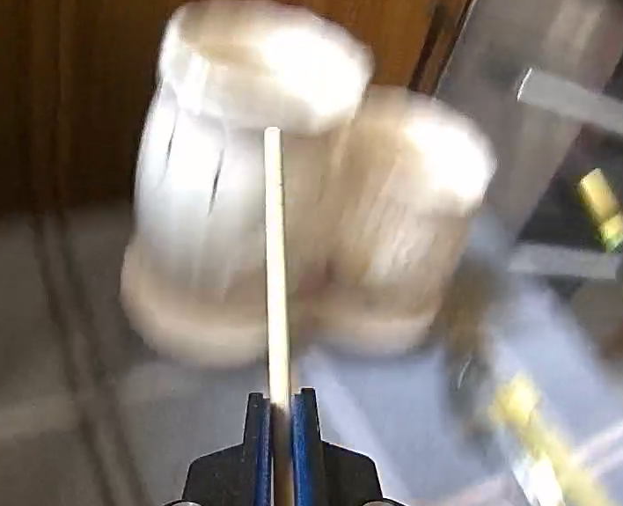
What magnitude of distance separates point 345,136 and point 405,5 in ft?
0.86

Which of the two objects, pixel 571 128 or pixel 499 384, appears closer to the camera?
pixel 499 384

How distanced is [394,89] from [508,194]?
213 mm

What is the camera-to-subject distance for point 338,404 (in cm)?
28.0

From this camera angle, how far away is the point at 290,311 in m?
0.29

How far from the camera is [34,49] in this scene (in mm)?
374

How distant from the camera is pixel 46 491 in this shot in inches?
7.78

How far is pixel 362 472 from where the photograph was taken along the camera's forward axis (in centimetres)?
9.1

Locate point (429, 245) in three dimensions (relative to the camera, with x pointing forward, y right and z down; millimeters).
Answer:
(249, 55, -4)

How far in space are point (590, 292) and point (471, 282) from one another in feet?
1.44

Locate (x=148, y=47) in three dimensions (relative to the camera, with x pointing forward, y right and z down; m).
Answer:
(0.400, -0.129, -0.167)

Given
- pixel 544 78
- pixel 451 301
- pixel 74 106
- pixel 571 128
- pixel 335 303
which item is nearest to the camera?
pixel 335 303

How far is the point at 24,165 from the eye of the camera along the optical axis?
17.48 inches

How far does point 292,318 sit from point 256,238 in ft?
0.27

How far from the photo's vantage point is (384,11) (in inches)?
16.55

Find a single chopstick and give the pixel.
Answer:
(279, 260)

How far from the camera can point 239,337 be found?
26.4 centimetres

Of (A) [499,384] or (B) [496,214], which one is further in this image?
(B) [496,214]
